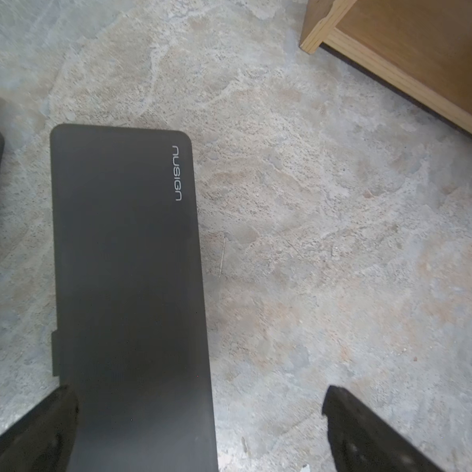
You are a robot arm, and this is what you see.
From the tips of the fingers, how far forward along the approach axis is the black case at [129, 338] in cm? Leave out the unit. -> 2.8
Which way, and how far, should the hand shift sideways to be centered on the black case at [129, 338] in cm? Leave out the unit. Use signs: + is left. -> +3.4
